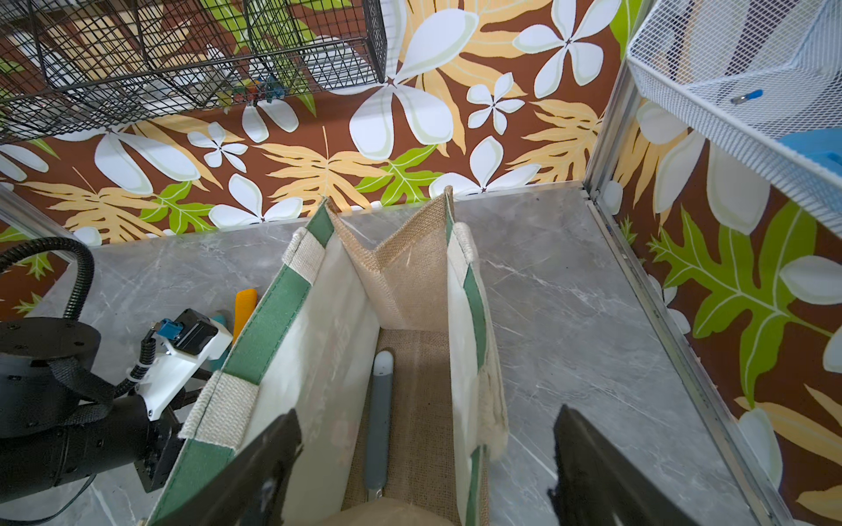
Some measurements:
the grey knife located at (x=380, y=424) horizontal offset from tool tip: Left: 4.9 cm
the grey knife located at (x=380, y=424) depth along approach from the jaw tips: 18.1 cm
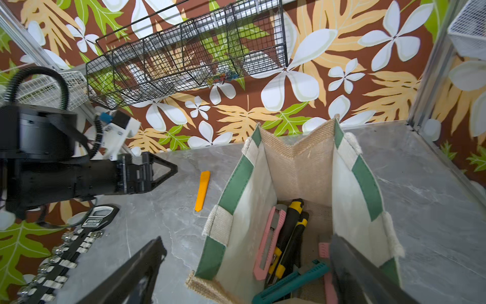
the pouch located at (x=296, y=162) horizontal offset from tool tip: Right: 9.0 cm
the pouch located at (x=296, y=162) depth along approach from the jaw tips: 18.6 cm
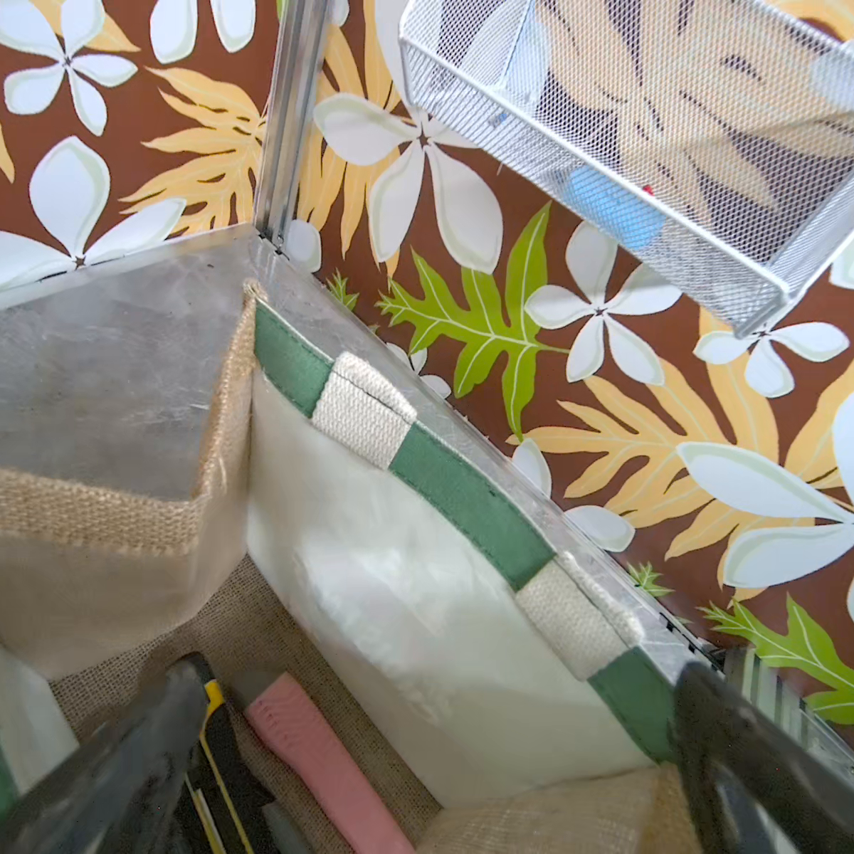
the yellow-and-black art knife located at (x=221, y=748) horizontal offset from tool tip: Left: 12.0 cm
the yellow-and-black art knife located at (x=221, y=748) depth along approach from the jaw tips: 10.0 cm
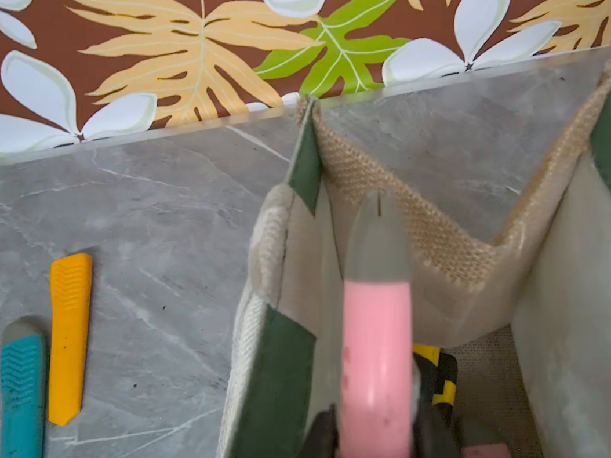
the teal art knife located at (x=19, y=431) horizontal offset from tool tip: Left: 26.6 cm
the teal art knife located at (x=19, y=431) depth along approach from the jaw tips: 13.2 cm
